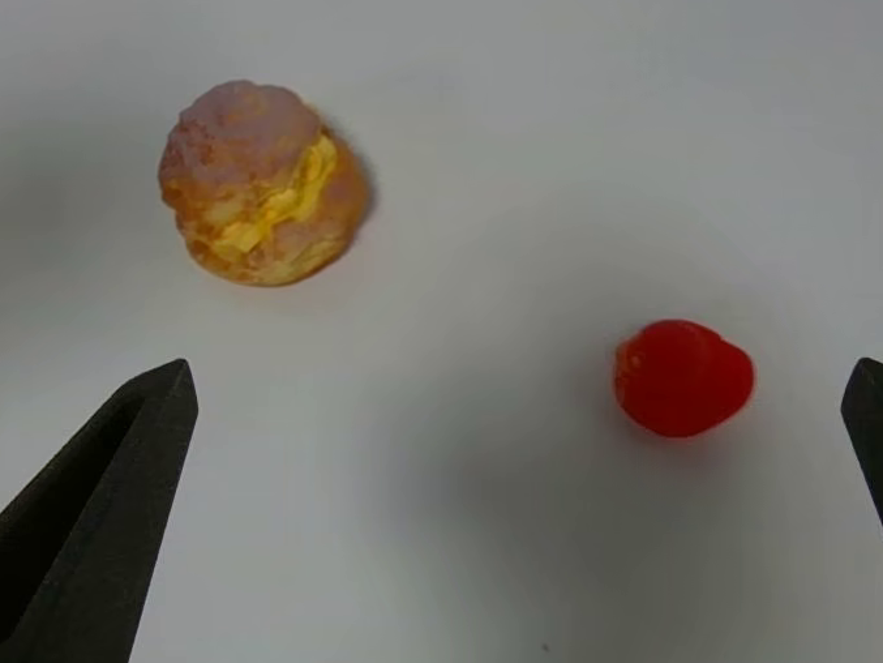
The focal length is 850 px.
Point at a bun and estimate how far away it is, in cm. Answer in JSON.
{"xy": [260, 174], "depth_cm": 30.4}
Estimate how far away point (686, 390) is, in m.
0.314
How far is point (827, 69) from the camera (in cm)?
39.4
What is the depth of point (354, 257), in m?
0.357
